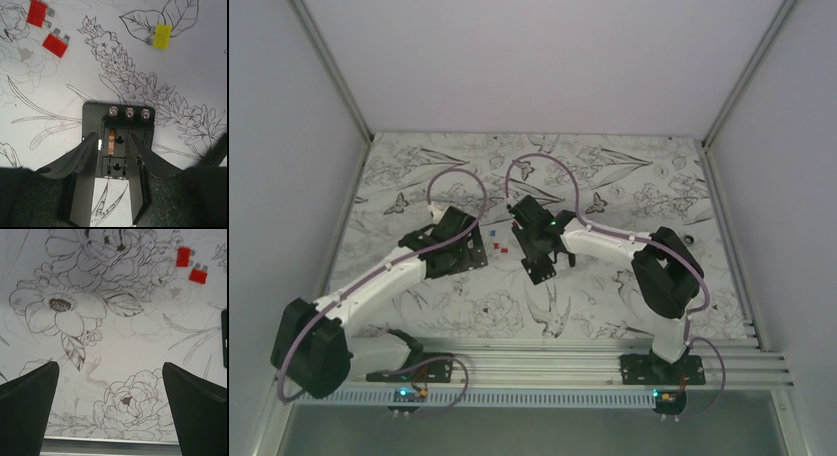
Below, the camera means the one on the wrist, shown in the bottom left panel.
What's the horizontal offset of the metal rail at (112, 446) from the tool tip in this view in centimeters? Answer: 0.6 centimeters right
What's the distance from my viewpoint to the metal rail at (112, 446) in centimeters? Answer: About 29.0 centimeters
